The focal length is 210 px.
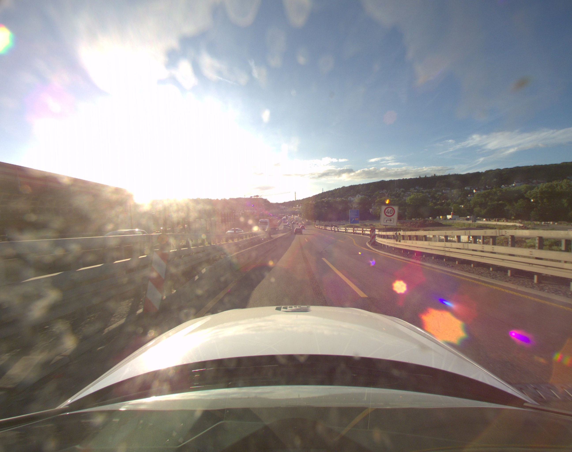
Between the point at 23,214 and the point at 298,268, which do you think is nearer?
the point at 298,268

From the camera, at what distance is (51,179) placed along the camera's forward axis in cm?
1748

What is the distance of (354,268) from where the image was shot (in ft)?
26.5

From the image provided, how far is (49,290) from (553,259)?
936cm

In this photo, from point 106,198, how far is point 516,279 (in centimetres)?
3109

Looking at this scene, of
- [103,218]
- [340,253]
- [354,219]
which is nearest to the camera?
[340,253]

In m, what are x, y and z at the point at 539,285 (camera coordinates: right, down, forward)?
(6.12, 1.47, 5.25)

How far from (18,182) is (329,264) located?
2221cm

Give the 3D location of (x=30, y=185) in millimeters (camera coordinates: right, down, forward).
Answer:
(-19360, -2901, 15952)

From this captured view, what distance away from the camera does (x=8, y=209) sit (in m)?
16.6

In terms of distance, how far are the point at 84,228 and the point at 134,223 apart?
4786mm

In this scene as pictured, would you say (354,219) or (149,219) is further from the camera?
(354,219)

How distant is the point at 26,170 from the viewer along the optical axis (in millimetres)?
15786

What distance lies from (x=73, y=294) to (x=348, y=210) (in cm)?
4535

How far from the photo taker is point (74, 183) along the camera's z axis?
63.5 ft

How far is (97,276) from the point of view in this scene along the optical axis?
350 cm

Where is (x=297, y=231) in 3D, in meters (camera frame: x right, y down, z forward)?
(1.56, 1.43, 44.07)

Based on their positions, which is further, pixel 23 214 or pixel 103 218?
pixel 103 218

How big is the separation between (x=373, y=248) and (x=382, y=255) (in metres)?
2.95

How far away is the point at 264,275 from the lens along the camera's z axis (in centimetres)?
699

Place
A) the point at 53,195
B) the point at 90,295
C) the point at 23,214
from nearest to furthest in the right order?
the point at 90,295 < the point at 23,214 < the point at 53,195

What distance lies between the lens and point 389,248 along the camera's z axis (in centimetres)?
1455

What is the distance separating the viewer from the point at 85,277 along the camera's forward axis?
10.7ft
